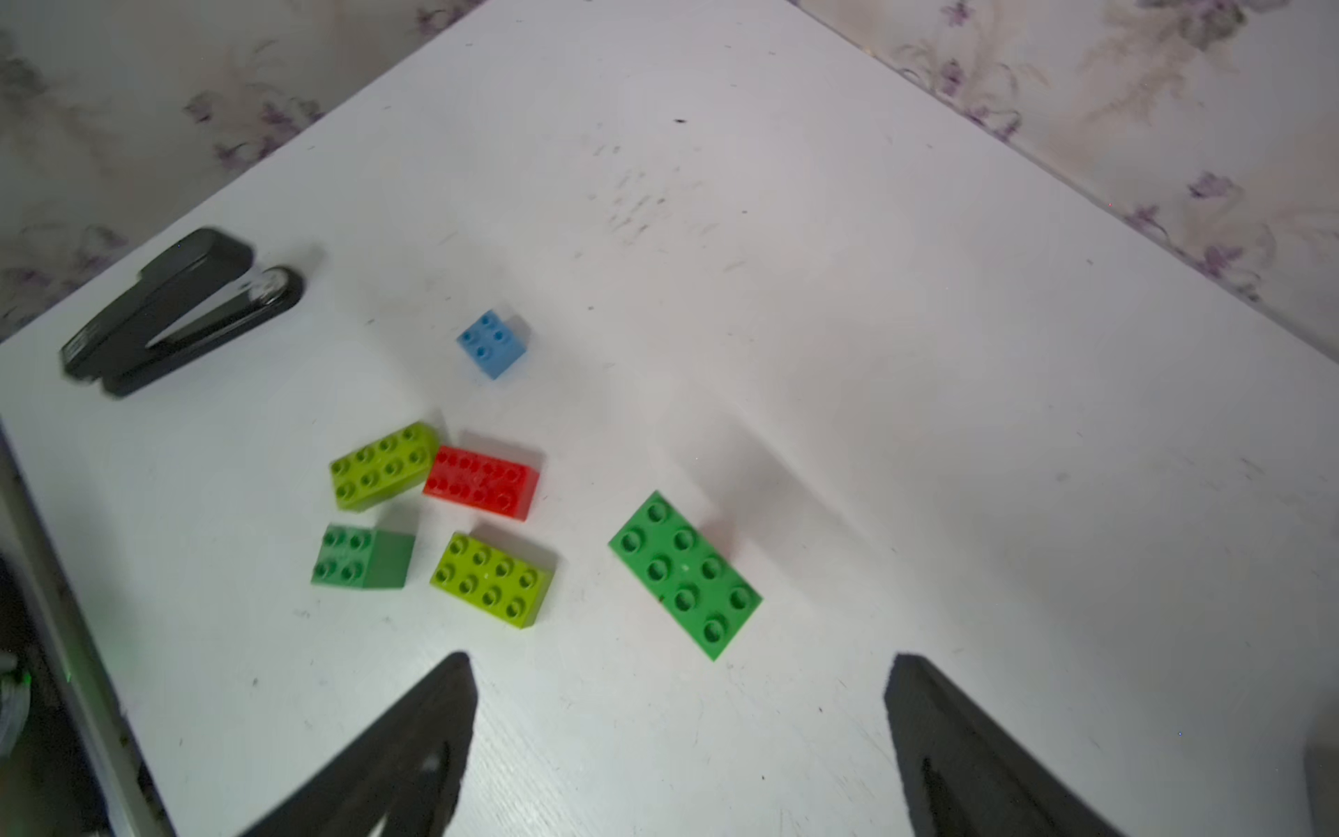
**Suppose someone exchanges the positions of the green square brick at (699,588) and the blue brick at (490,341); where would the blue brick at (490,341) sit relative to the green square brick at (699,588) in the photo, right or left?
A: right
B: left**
A

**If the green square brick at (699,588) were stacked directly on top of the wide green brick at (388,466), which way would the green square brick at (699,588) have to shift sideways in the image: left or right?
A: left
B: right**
A

